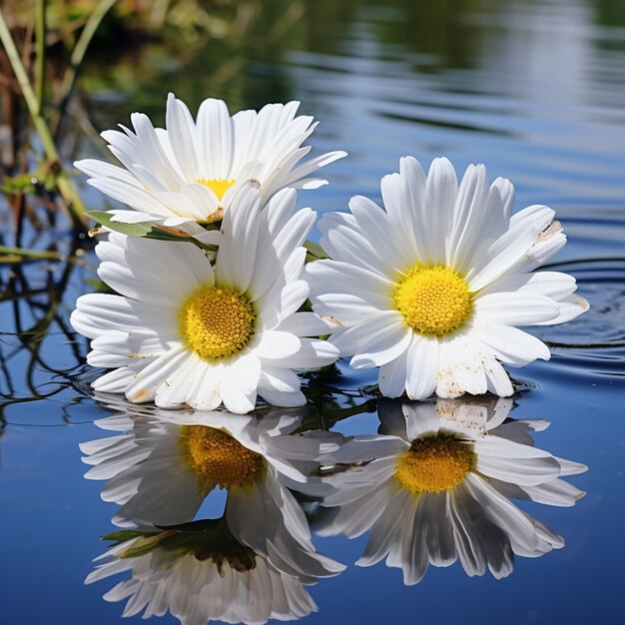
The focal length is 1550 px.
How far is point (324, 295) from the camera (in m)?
0.37
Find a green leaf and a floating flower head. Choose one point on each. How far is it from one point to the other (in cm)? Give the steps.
Green leaf: at (147, 230), depth: about 36.7 cm
Floating flower head: at (440, 283), depth: about 38.3 cm
Offset in the image plane: about 7.2 cm
Depth offset = 38.3 - 36.7 = 1.6 cm
Straight-line distance = sqrt(offset in the image plane^2 + depth offset^2) = sqrt(7.2^2 + 1.6^2) = 7.4 cm
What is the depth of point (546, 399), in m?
0.39
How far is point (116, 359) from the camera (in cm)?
37.7
